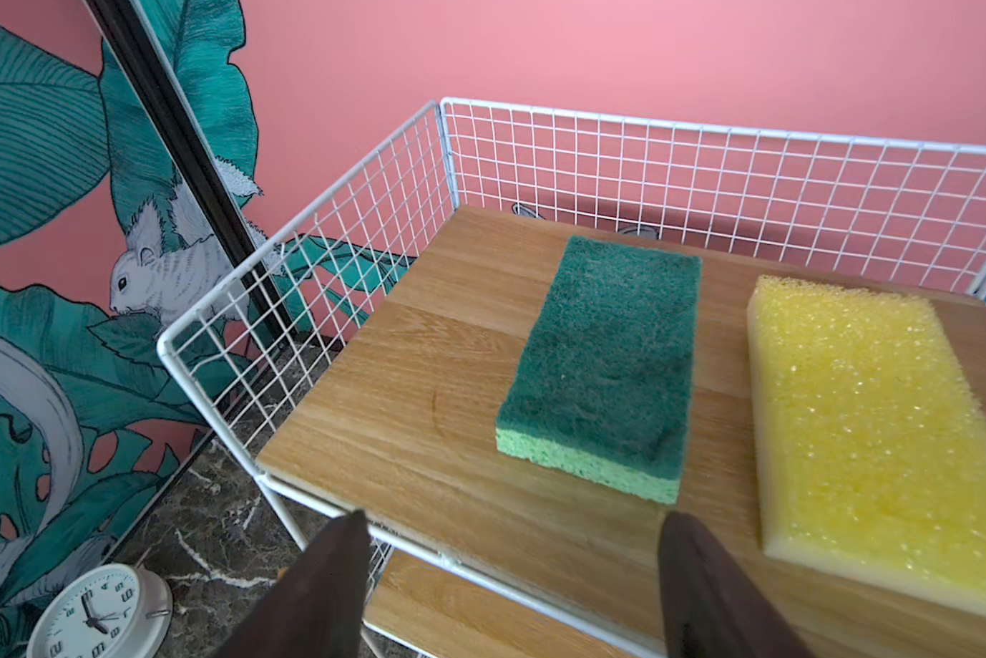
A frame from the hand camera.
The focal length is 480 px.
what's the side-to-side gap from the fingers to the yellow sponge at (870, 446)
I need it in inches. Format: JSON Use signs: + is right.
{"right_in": 4.8}
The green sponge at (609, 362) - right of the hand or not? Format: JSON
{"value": true}
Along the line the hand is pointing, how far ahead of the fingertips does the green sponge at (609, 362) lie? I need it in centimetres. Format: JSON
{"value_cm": 9.8}
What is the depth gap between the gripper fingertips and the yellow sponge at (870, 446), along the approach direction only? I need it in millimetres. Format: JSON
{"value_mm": 58}
